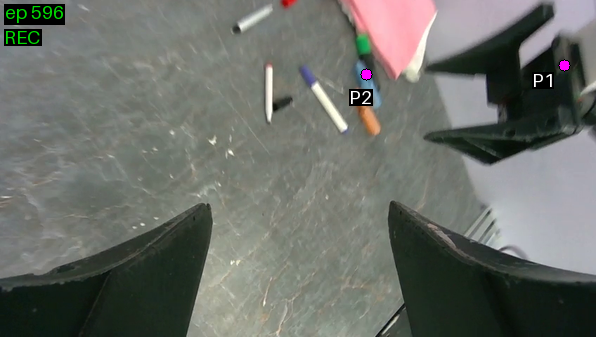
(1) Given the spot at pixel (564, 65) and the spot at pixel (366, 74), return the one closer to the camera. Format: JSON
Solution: {"estimate": "spot at pixel (564, 65)"}
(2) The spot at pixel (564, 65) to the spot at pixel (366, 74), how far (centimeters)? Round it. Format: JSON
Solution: {"estimate_cm": 30}
